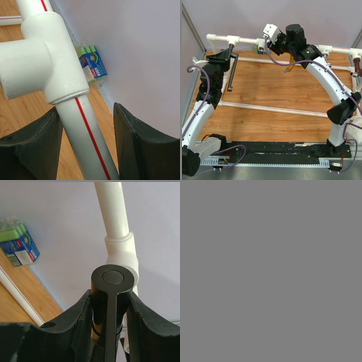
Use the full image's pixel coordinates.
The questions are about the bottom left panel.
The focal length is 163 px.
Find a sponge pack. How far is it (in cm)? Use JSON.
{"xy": [16, 243], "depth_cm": 48.5}
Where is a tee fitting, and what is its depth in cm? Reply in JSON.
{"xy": [122, 251], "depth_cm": 18.0}
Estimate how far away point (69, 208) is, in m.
0.491
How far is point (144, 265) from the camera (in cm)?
66.5
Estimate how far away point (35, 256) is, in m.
0.544
